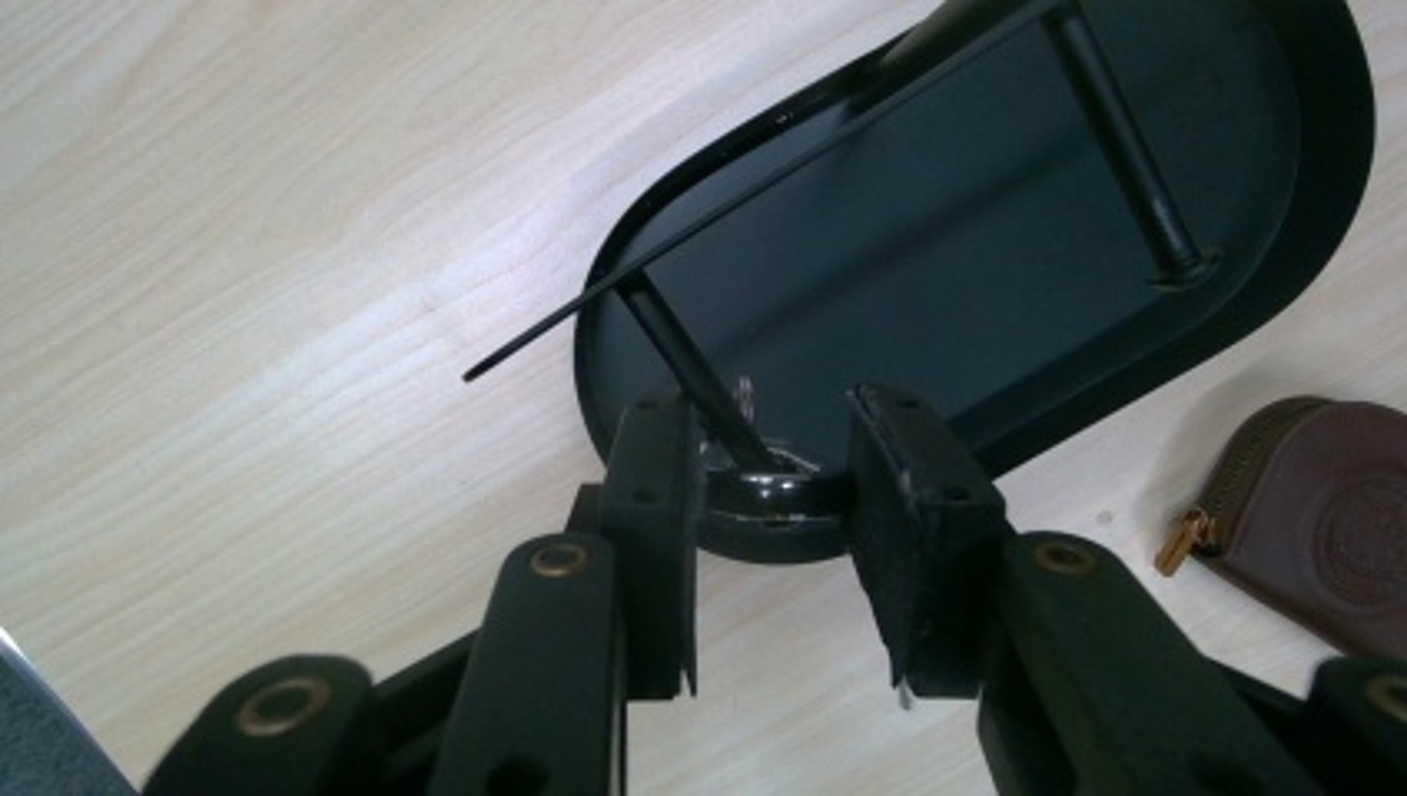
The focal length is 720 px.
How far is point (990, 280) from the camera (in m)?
0.28
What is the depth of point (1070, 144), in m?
0.27
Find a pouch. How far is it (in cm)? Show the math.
Pixel: (1312, 512)
Edge pixels: (1280, 608), (1370, 401)
Size in pixels = √((1370 - 1280)² + (608 - 401)²) = 226 px
True size ≈ 8.4 cm
Distance = focal length × true size / size in pixels = 720 × 8.4 / 226 = 26.8 cm
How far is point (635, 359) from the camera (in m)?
0.28
